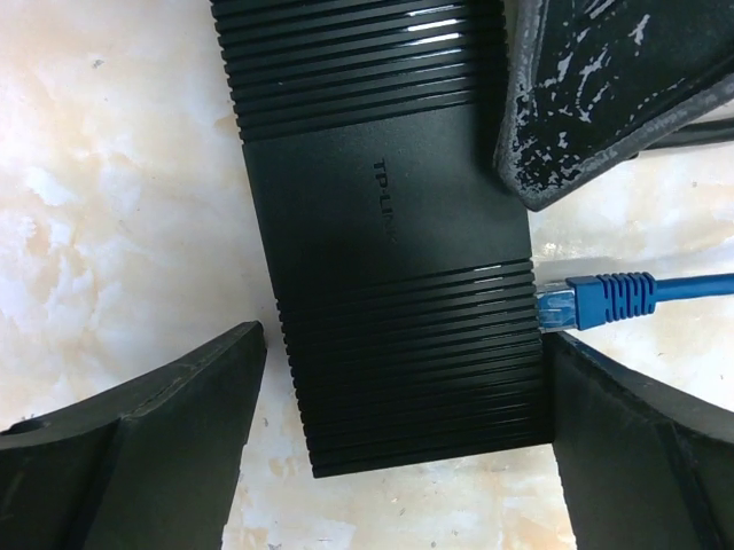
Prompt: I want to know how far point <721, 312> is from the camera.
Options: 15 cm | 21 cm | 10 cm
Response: 15 cm

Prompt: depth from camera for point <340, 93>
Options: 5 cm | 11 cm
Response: 11 cm

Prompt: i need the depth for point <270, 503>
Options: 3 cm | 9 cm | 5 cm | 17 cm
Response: 17 cm

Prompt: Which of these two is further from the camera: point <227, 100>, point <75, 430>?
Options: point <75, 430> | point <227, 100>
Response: point <227, 100>

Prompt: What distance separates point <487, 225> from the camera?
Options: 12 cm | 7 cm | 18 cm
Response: 12 cm

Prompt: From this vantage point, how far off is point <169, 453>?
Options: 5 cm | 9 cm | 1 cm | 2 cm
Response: 9 cm

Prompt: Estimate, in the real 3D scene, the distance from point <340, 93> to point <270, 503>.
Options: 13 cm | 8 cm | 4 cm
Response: 13 cm

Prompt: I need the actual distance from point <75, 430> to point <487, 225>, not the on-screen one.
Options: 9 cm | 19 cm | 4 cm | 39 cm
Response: 9 cm

